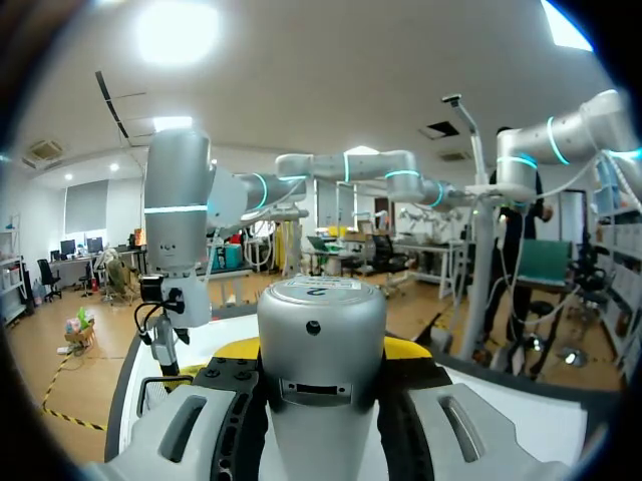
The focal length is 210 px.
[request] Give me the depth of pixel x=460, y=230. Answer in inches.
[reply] 165.8 in
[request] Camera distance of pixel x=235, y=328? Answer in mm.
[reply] 541 mm
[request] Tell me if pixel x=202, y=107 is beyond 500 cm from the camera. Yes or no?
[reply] no
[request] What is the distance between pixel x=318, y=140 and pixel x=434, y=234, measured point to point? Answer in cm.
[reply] 261.9 cm
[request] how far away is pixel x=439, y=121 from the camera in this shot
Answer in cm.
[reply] 241.2 cm
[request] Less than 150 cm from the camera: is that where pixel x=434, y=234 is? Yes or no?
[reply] no
